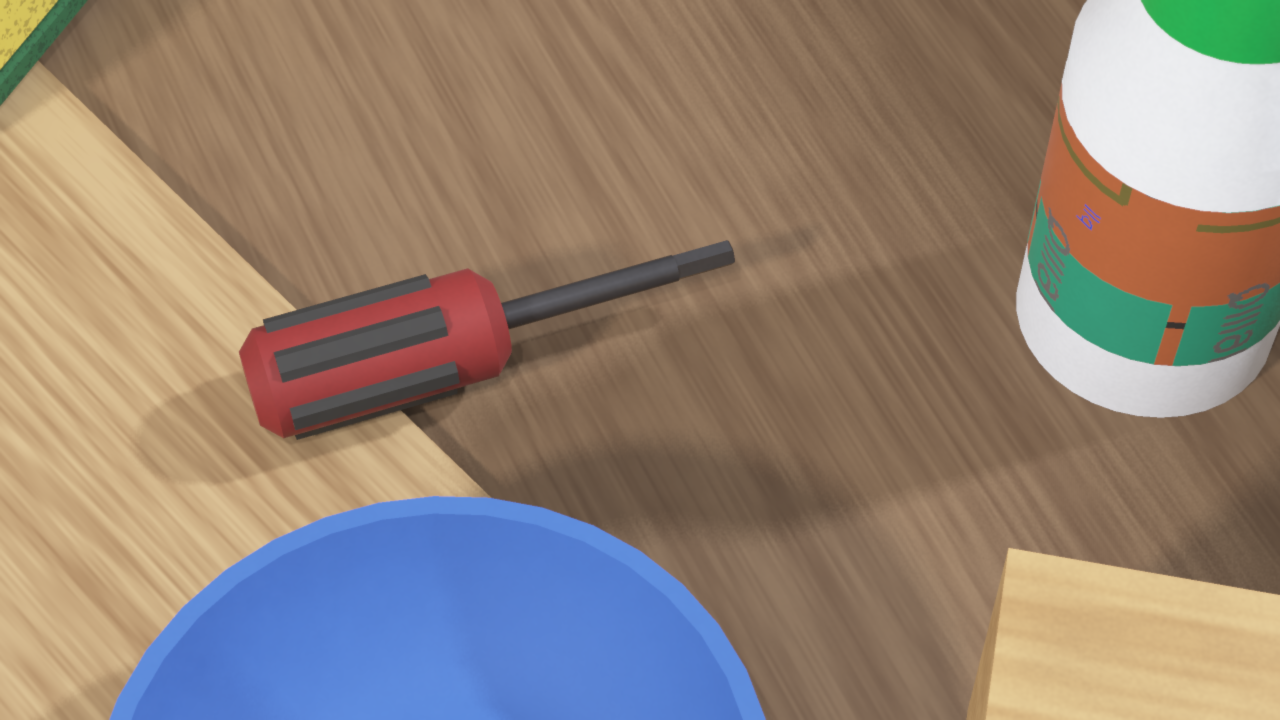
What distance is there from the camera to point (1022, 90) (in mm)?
418

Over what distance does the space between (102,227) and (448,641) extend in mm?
108

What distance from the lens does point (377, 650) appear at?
340 mm

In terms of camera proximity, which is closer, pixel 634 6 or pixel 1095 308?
pixel 1095 308

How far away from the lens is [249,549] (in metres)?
0.360

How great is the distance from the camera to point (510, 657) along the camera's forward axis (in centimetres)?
34.1

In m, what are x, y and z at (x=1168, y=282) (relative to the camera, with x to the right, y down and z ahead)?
(0.081, -0.012, 0.347)

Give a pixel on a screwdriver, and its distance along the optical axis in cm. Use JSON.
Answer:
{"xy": [415, 341], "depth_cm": 36.1}

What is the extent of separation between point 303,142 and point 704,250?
8.2 centimetres

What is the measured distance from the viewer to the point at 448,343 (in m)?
0.363

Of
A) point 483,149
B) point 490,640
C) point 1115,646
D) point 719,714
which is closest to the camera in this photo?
point 1115,646

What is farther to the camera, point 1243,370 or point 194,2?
point 194,2

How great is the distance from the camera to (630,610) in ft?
1.087

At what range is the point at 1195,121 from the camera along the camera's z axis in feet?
1.058

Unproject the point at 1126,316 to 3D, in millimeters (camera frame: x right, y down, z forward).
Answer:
(76, -7, 357)

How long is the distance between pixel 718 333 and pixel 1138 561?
7.9 cm

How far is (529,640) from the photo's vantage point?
13.38 inches

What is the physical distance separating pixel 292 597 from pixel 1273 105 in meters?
0.157
